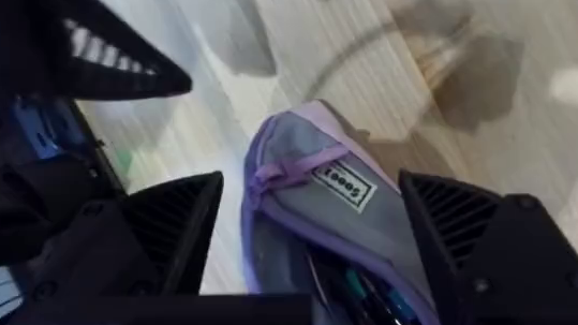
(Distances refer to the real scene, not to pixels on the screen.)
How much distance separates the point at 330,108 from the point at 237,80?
0.253ft

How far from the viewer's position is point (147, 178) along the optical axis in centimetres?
36.6

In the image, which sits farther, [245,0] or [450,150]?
[245,0]

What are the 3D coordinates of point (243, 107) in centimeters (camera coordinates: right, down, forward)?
(-3.5, -4.3, 30.5)

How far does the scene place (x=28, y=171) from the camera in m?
0.332

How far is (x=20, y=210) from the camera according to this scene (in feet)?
0.956

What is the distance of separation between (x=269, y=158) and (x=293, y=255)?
6.6cm

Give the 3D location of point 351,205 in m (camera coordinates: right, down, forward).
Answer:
(0.035, 0.024, 0.221)

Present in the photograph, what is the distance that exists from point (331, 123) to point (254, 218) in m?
0.087

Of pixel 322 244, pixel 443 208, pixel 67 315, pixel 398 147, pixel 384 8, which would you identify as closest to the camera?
pixel 67 315

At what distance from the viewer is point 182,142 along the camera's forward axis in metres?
0.338

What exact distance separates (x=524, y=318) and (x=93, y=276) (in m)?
0.118

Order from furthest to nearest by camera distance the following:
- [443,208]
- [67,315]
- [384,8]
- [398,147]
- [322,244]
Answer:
[398,147] → [384,8] → [322,244] → [443,208] → [67,315]

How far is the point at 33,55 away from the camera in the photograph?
0.494 feet

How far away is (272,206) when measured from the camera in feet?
0.691

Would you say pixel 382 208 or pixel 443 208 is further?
pixel 382 208

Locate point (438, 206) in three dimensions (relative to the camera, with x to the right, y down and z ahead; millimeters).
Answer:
(58, 17, 152)

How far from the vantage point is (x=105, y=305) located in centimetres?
10.2

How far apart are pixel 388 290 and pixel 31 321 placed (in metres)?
0.203

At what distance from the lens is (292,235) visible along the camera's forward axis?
9.59 inches

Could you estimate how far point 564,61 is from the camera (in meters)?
0.213

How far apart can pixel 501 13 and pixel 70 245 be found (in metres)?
0.240

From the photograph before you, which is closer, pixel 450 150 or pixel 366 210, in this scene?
pixel 366 210
